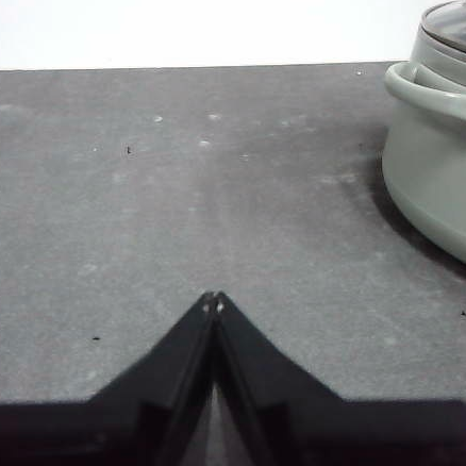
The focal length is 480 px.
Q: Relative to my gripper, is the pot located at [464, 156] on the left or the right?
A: right
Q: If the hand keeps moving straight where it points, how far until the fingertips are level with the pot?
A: 161 mm
